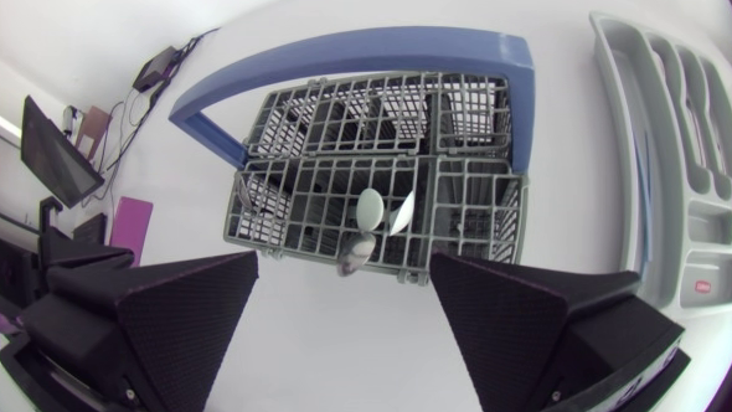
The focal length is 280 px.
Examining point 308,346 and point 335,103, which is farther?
point 308,346

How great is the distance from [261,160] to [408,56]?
0.169m

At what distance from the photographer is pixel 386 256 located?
167mm

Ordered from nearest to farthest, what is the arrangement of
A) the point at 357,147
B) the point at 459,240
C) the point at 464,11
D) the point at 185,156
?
the point at 459,240, the point at 357,147, the point at 464,11, the point at 185,156

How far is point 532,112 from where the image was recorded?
9.5cm

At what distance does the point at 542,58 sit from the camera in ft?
0.920

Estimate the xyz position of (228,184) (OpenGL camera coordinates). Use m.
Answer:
(-0.213, 0.032, -0.403)

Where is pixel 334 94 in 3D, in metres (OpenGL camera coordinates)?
(-0.025, 0.091, -0.218)

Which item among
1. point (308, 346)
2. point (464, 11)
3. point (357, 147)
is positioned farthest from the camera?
point (464, 11)

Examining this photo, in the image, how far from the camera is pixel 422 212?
164mm

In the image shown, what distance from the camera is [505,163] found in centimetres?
15.0

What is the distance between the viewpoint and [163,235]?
43.5 centimetres

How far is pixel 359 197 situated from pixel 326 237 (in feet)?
0.111

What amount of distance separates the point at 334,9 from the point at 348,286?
19.73 inches

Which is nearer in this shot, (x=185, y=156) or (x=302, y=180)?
(x=302, y=180)

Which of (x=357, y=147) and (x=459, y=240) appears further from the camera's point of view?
(x=357, y=147)

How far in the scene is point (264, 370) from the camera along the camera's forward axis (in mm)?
291

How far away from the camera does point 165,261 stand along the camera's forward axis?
1.351 ft

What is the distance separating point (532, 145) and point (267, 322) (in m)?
0.366

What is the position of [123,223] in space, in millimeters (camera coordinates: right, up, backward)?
(-610, -60, -519)

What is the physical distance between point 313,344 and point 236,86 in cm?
27.0

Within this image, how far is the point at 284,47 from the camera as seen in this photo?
103 mm

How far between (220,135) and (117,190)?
752 millimetres
